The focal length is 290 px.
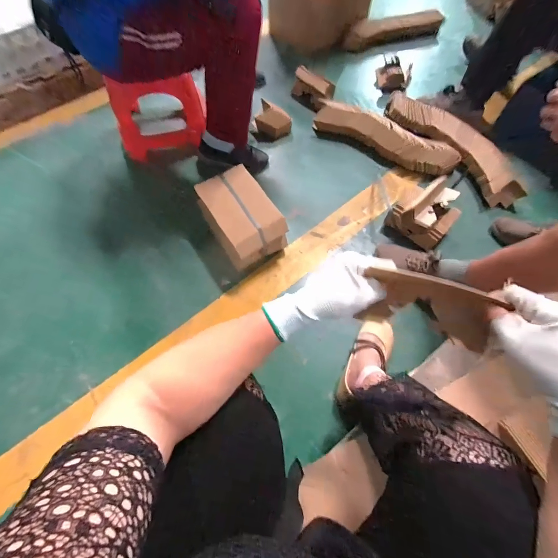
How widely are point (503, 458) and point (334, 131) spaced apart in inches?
44.34

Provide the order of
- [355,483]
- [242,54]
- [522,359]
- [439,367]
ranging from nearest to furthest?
1. [522,359]
2. [355,483]
3. [439,367]
4. [242,54]

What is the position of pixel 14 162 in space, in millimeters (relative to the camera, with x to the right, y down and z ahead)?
(-912, -400, 1012)

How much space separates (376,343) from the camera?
72.5cm

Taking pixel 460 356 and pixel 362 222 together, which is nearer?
pixel 460 356

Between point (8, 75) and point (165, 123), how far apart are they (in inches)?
22.08

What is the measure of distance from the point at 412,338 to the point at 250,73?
83.2cm

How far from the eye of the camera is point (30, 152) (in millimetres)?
1026

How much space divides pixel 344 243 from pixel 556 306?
671 millimetres

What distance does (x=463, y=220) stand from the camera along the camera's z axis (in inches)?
41.86

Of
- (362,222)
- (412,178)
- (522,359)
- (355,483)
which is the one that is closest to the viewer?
(522,359)

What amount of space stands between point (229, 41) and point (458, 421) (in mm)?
971

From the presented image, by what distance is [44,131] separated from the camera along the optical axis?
3.426 ft

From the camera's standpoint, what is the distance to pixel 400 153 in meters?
1.06

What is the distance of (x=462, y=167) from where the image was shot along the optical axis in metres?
1.04

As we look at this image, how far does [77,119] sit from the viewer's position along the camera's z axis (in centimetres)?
105.1

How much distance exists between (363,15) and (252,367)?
1.78 meters

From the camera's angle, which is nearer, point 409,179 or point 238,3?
point 238,3

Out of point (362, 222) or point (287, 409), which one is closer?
point (287, 409)

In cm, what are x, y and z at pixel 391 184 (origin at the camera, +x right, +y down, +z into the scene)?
(39.6, -33.0, 103.1)

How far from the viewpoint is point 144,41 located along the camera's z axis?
69.5 centimetres

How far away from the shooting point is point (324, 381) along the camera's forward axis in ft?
2.45

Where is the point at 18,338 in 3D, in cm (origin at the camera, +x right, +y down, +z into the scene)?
(-67.9, 15.4, 76.5)
